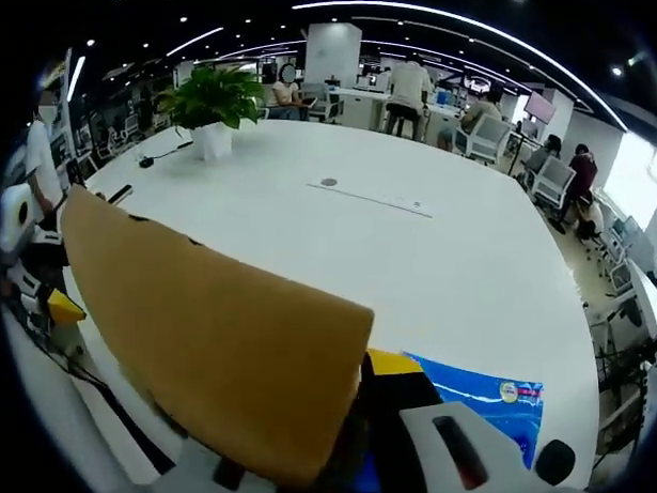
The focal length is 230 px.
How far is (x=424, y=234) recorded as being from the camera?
1.321 feet

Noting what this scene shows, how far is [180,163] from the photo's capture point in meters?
0.658

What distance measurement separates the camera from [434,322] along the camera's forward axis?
10.60 inches

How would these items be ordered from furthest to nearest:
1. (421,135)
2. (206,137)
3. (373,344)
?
(421,135), (206,137), (373,344)

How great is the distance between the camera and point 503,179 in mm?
712

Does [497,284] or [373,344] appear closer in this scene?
[373,344]

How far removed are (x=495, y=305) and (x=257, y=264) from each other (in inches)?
15.26

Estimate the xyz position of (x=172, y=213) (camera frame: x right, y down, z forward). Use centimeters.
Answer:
(-36.6, -7.8, 43.1)

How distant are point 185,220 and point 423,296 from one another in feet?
1.562

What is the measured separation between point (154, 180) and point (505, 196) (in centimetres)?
120.3

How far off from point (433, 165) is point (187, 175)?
0.806 m

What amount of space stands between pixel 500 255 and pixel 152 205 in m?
0.845

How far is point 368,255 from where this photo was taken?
0.358 m

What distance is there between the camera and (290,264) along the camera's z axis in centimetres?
33.8

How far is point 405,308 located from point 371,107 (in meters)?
3.075

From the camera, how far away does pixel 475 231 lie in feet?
1.383

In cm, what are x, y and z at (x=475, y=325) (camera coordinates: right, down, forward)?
(21.2, 11.5, 26.0)

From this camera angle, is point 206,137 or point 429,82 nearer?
point 206,137

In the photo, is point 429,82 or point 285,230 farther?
point 429,82

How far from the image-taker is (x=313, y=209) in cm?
44.6

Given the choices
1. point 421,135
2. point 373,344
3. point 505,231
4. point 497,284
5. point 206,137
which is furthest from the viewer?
point 421,135

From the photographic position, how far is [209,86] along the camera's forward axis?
1.547 ft

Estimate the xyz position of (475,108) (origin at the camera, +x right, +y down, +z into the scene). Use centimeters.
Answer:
(164.4, -158.9, 179.0)
